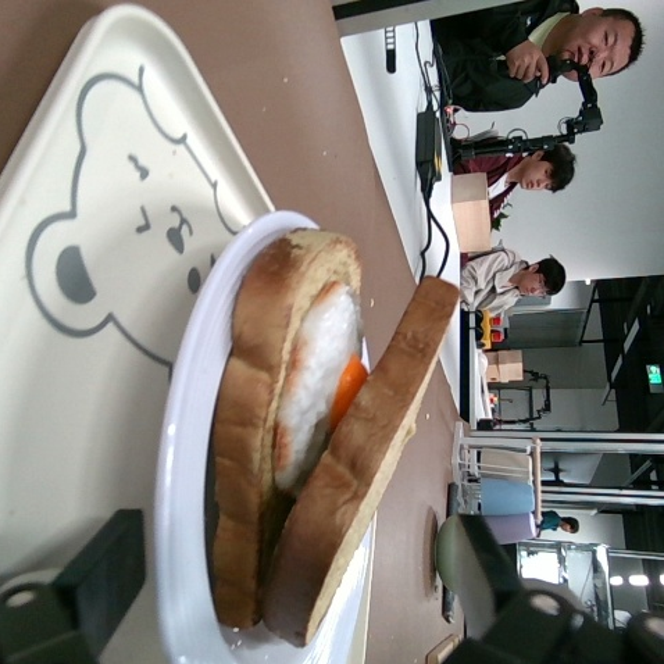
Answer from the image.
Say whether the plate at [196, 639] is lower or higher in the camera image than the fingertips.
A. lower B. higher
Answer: A
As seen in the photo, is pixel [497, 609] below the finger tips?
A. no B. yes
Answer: B
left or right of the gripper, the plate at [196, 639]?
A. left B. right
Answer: A
